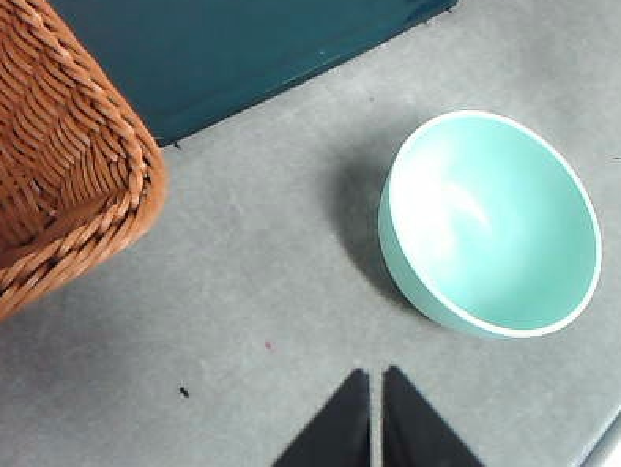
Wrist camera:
Camera-to-basket near (35, 152) range?
I'd estimate 321 mm.

Along the viewing direction, how far away is pixel (182, 22)?
391 mm from the camera.

I wonder if pixel (30, 234) is further away from the camera than pixel (590, 444). True or false?
False

Quick one: depth of pixel (137, 44)?
377 mm.

How far is pixel (126, 3) from where the picture was taken?
It's 384 mm away.

